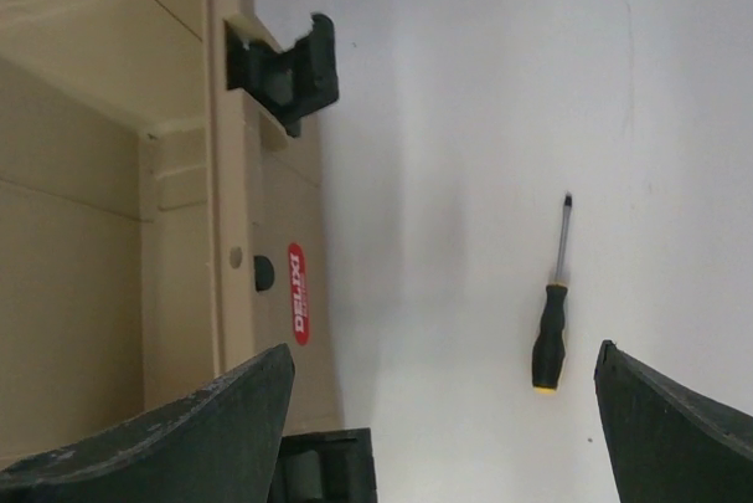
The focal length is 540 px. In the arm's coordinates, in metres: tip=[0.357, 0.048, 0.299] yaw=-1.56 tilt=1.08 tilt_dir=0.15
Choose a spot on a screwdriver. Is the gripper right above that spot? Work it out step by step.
Screwdriver: at (550, 334)
Going straight down, the gripper lands at: (533, 373)
Gap right in the image: about 0.013 m
Gap up in the image: about 0.029 m
Image right, in the arm's axes = (cos(yaw), sin(yaw)) = (cos(-1.56), sin(-1.56)) = (0.011, -1.000)
Image up, in the arm's axes = (-sin(yaw), cos(yaw)) = (1.000, 0.011)
Move = gap right * image right + gap up * image up = 0.013 * (0.011, -1.000) + 0.029 * (1.000, 0.011) = (0.029, -0.013) m
Goal = tip + move = (0.357, 0.048) + (0.029, -0.013) = (0.386, 0.035) m
Length of the move = sqrt(0.029^2 + (-0.013)^2) = 0.032 m
Lined up (within 0.02 m)? 0.032 >= 0.02, so no
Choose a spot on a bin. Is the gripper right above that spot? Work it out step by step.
Bin: at (192, 282)
Going straight down, the gripper lands at: (533, 373)
Gap right in the image: about -0.318 m
Gap up in the image: about 0.084 m
Image right, in the arm's axes = (cos(yaw), sin(yaw)) = (cos(-1.56), sin(-1.56)) = (0.011, -1.000)
Image up, in the arm's axes = (-sin(yaw), cos(yaw)) = (1.000, 0.011)
Move = gap right * image right + gap up * image up = -0.318 * (0.011, -1.000) + 0.084 * (1.000, 0.011) = (0.081, 0.319) m
Goal = tip + move = (0.357, 0.048) + (0.081, 0.319) = (0.438, 0.367) m
Length of the move = sqrt(0.081^2 + 0.319^2) = 0.329 m
Lined up (within 0.02 m)? 0.329 >= 0.02, so no
